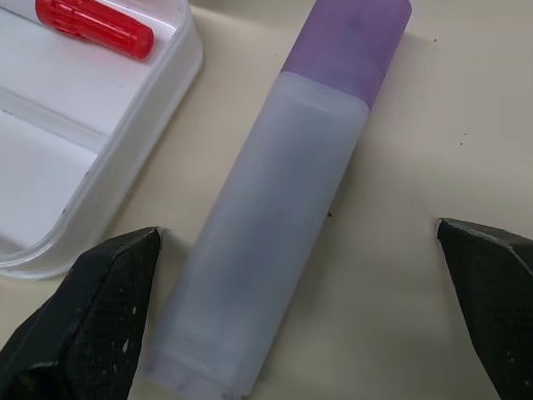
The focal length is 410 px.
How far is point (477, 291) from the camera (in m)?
0.083
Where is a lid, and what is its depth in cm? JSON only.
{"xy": [344, 49], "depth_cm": 10.2}
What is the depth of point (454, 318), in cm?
10.0
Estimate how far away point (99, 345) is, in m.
0.066
